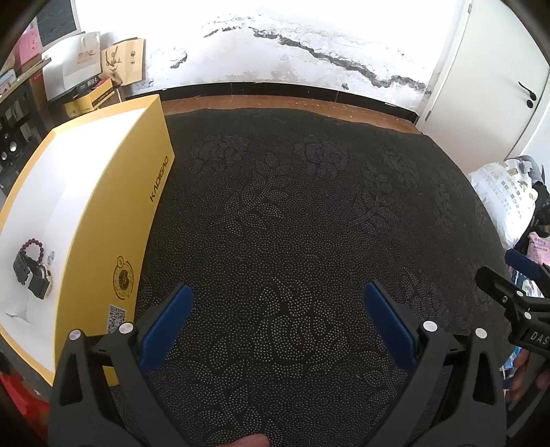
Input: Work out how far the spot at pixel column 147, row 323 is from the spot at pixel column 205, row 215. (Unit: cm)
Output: The estimated distance from the spot at pixel column 205, row 215 to the spot at pixel column 147, row 323 is 17.8 centimeters.
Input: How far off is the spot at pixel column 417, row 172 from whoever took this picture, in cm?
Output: The spot at pixel column 417, row 172 appears at a camera distance of 33.4 centimeters.
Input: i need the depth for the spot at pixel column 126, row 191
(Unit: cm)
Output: The camera depth at the spot at pixel column 126, row 191 is 16.0 centimeters.
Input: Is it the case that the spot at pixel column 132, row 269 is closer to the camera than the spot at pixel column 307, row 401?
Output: no
